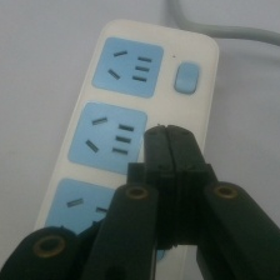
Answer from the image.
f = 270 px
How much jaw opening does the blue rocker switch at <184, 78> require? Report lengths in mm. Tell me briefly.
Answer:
roughly 12 millimetres
